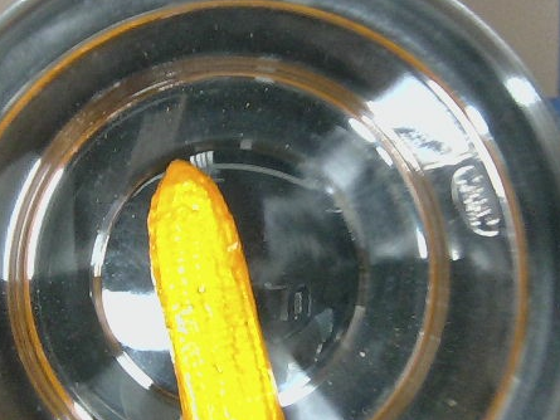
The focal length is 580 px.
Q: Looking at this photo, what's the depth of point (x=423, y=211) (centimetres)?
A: ~26.6 centimetres
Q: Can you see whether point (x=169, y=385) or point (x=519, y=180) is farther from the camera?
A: point (x=169, y=385)
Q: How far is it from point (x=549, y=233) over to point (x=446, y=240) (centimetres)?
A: ~5.5 centimetres
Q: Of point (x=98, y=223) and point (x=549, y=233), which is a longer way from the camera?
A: point (x=98, y=223)
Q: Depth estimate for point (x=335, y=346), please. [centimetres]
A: ~28.9 centimetres
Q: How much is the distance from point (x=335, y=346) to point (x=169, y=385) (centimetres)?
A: ~8.4 centimetres
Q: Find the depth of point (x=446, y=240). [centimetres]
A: ~26.1 centimetres
